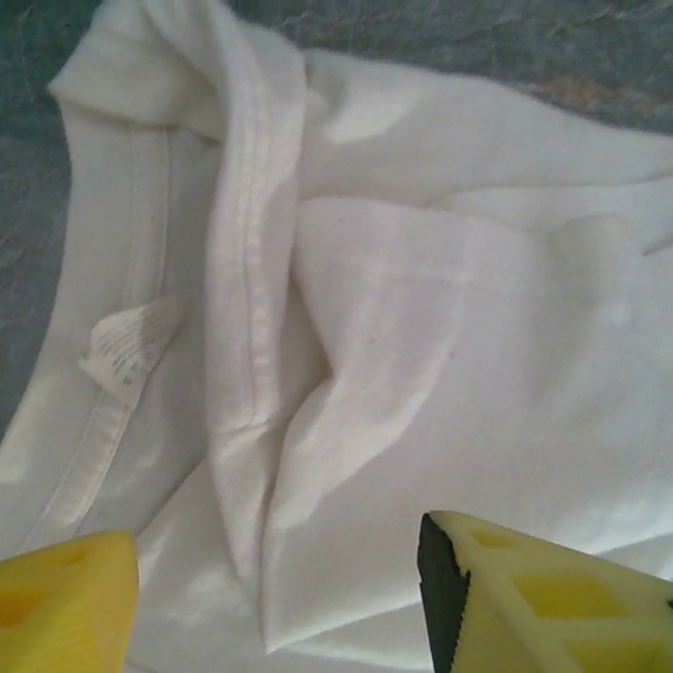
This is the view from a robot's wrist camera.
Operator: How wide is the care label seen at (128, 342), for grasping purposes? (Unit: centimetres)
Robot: 2.0 centimetres
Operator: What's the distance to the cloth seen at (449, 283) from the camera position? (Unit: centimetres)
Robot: 16.8 centimetres
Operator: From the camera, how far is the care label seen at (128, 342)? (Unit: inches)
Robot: 6.3 inches
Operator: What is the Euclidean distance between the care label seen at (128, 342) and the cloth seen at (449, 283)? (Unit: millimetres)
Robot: 98 millimetres
